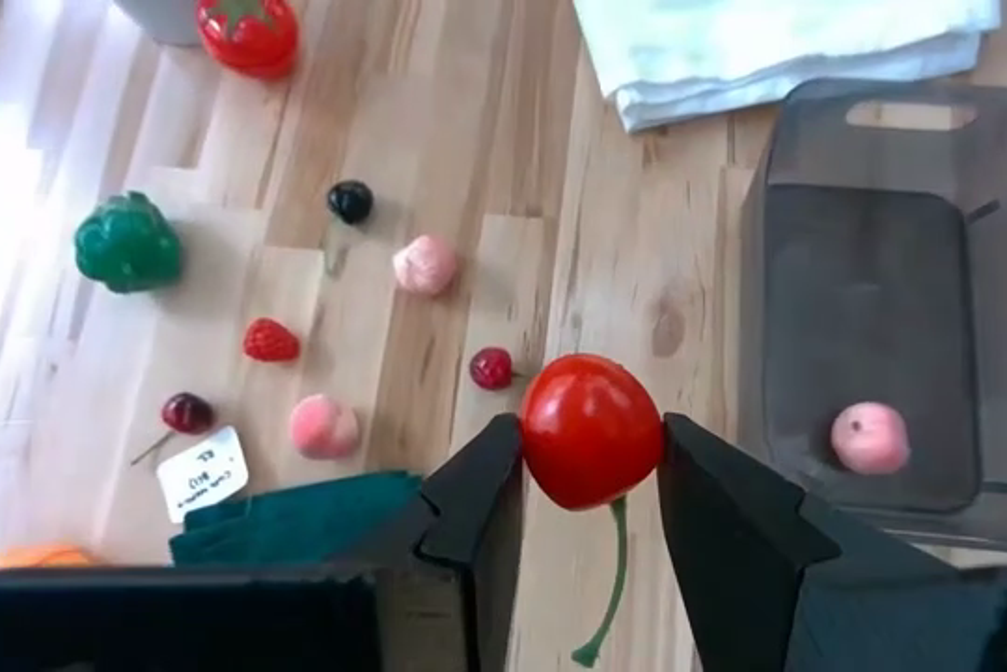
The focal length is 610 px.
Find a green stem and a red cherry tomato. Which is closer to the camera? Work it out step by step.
Green stem: at (592, 644), depth ≈ 29.4 cm
Red cherry tomato: at (588, 417), depth ≈ 9.9 cm
Compare the depths: 9.9 < 29.4
Answer: red cherry tomato
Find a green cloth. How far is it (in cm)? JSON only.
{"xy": [293, 525], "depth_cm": 30.4}
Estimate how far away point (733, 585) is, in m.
0.074
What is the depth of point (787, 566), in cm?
6.1
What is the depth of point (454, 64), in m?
0.378
